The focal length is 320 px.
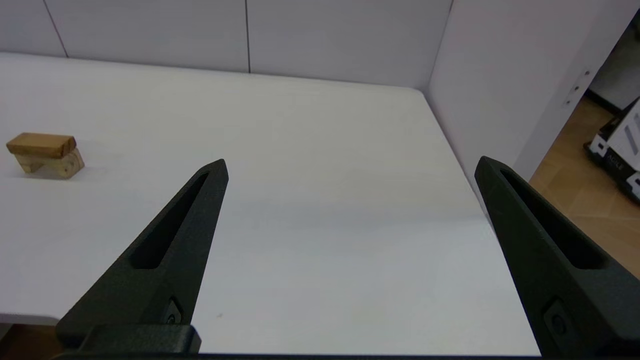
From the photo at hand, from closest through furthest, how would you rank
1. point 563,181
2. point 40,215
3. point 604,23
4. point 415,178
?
1. point 604,23
2. point 40,215
3. point 415,178
4. point 563,181

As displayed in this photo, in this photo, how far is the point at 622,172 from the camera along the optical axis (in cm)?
201.5

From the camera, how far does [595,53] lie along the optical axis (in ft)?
0.890

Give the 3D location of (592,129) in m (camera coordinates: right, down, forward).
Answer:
(2.284, -0.446, 2.688)

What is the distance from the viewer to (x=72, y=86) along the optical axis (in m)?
0.588

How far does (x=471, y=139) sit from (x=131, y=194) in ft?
1.501

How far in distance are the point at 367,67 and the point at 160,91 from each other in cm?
41.9

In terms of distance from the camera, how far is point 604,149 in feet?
7.163

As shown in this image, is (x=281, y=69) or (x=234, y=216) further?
(x=281, y=69)

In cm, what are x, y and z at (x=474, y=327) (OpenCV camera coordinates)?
(13.3, 12.5, 27.7)

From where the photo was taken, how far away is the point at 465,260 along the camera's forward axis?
0.336 m

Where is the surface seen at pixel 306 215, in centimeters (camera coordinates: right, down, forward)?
(-1.6, 3.8, 37.2)

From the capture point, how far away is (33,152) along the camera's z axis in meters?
0.369

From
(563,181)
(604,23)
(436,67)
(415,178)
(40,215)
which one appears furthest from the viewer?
(563,181)

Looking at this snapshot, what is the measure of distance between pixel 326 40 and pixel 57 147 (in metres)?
0.496

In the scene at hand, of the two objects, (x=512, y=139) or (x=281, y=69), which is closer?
(x=512, y=139)

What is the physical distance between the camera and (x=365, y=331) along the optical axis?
0.268 m

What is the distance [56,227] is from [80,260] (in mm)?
60

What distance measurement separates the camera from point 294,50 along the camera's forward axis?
67.2 cm

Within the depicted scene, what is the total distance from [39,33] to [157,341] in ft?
2.891

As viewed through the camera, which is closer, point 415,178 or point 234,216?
point 234,216

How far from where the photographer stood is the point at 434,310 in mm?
288
